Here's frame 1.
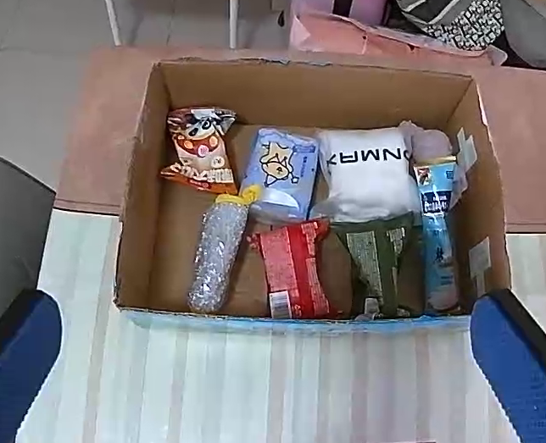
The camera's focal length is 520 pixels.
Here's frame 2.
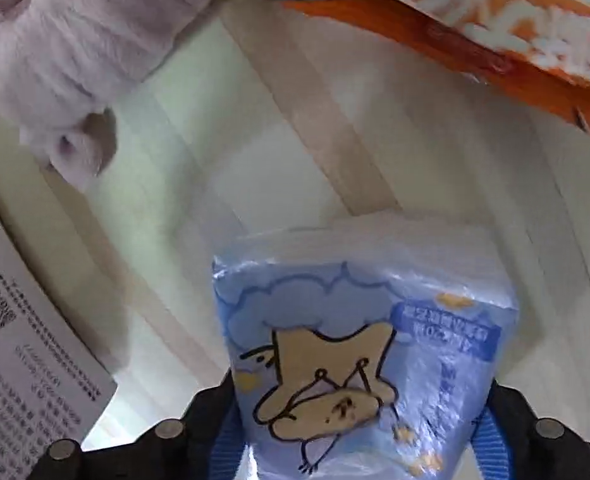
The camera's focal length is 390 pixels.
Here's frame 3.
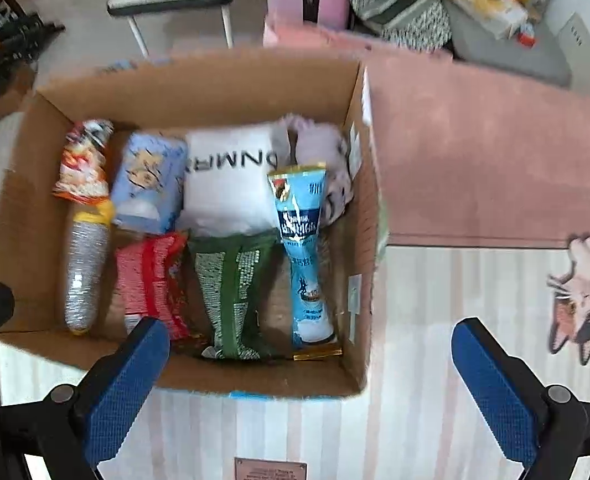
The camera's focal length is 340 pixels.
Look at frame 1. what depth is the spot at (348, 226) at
about 50.0 centimetres

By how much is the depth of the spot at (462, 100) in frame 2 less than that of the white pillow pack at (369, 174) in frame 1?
42.4 centimetres

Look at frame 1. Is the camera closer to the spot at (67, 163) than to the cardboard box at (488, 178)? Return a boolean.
false

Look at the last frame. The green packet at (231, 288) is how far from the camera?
about 25.5 centimetres

